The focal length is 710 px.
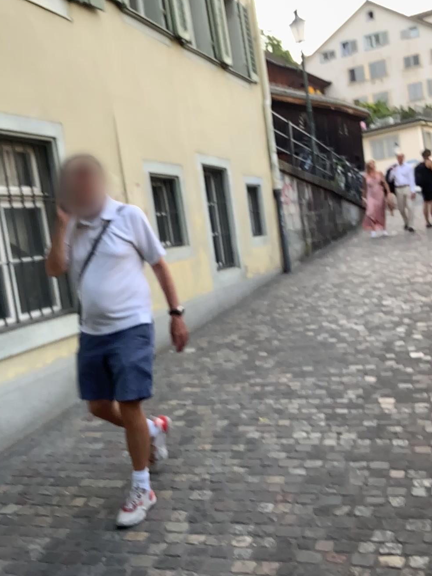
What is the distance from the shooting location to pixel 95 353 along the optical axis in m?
3.39

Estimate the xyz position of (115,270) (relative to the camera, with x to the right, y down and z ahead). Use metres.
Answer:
(-0.48, -0.08, 3.39)

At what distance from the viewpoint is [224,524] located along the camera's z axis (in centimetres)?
316

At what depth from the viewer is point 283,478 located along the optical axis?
356 centimetres

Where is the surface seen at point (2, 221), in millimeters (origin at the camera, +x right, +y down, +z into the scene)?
(-1485, -467, 4934)

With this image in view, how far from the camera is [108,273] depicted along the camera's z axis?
3.38 m

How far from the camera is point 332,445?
3905mm

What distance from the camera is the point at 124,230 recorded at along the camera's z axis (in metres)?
3.34

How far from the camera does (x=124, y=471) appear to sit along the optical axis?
3882 mm

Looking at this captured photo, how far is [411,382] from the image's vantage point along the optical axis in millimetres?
4775

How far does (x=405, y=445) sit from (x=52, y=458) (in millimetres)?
2022

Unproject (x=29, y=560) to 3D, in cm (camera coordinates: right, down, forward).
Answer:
(-81, 118, 304)

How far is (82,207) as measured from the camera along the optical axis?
3.39m
